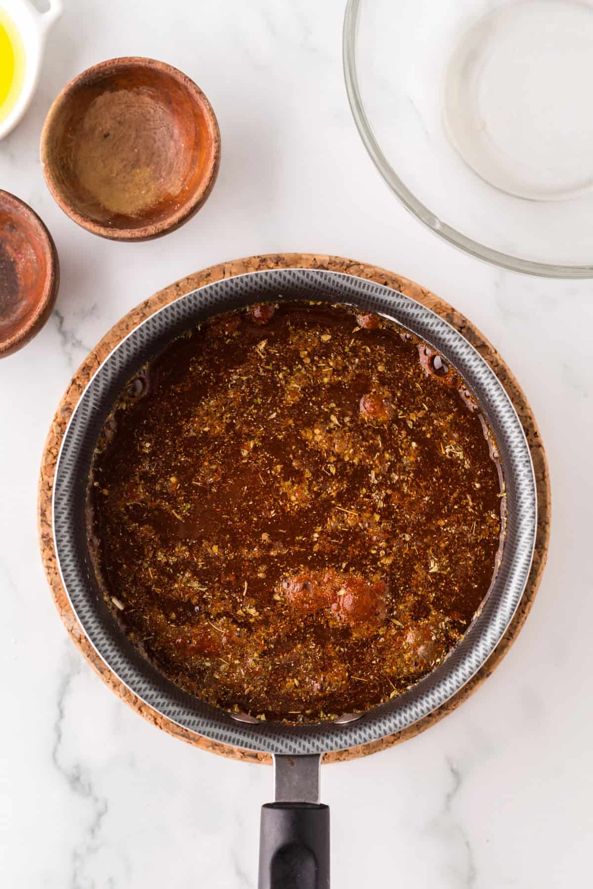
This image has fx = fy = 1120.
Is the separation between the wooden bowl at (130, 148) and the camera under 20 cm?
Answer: No
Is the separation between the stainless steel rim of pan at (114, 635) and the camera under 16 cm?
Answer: No
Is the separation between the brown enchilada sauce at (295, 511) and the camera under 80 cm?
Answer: Yes
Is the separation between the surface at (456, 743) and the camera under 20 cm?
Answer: No
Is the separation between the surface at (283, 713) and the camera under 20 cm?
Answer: No
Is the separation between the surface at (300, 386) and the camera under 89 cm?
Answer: Yes
